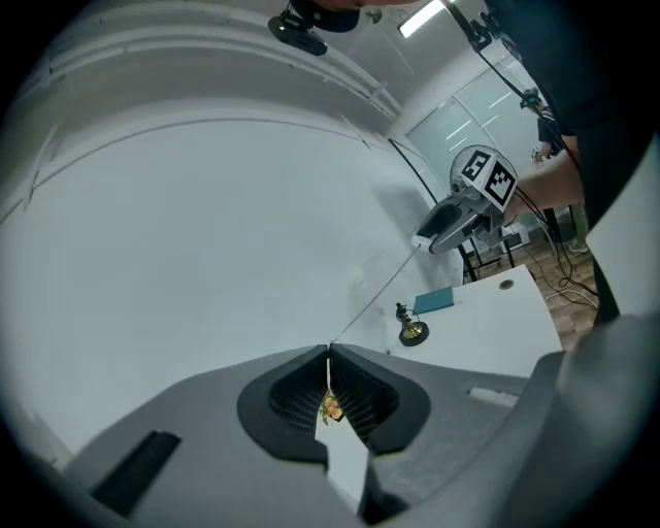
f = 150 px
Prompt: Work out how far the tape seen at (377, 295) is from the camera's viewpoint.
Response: 0.559 m

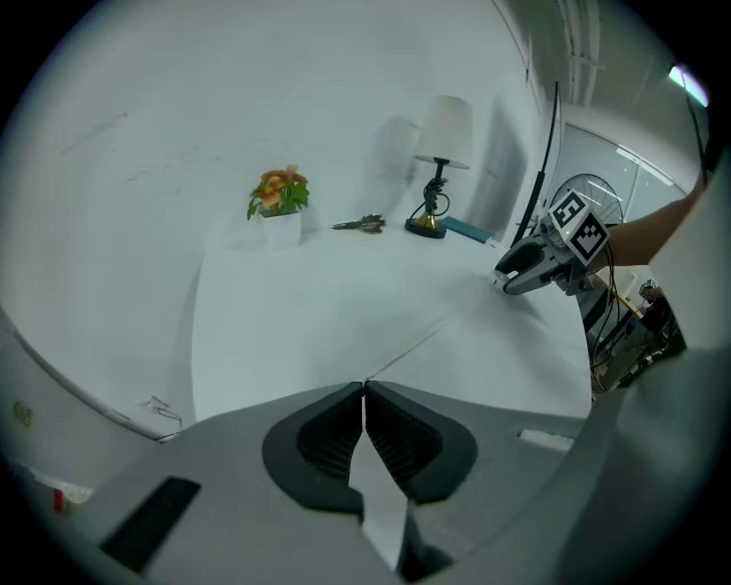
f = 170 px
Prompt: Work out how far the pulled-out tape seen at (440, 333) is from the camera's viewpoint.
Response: 0.195 m

